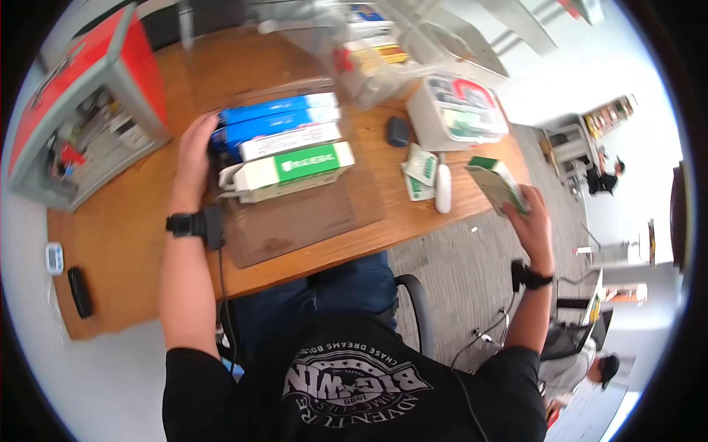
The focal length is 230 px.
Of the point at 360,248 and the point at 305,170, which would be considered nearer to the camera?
the point at 305,170

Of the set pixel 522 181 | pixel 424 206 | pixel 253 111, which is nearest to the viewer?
pixel 253 111

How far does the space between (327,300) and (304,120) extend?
1.245 feet

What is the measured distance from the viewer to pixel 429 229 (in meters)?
0.468

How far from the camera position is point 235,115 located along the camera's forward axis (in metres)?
0.268

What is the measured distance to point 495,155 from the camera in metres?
0.590

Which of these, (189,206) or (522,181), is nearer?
(189,206)

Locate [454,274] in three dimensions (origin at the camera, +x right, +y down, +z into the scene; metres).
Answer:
(0.769, 0.396, 1.382)

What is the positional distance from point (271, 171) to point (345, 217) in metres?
0.176

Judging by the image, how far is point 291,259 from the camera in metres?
0.368

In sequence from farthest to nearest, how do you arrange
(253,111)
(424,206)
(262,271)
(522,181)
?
(522,181), (424,206), (262,271), (253,111)

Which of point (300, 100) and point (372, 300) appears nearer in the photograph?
point (300, 100)

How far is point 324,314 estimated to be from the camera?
443 mm

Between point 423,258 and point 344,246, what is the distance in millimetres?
1051

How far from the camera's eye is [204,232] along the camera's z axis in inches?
11.65

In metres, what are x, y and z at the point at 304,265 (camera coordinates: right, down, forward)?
(-0.064, 0.084, 0.379)

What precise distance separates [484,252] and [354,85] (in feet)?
5.341

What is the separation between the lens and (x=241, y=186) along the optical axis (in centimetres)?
27.3

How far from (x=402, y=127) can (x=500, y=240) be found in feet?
5.471

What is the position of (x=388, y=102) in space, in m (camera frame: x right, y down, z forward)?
(0.108, -0.267, 0.473)

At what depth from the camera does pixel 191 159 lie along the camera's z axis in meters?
0.254

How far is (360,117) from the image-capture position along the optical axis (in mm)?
451

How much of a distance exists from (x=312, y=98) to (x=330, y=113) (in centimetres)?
3.7
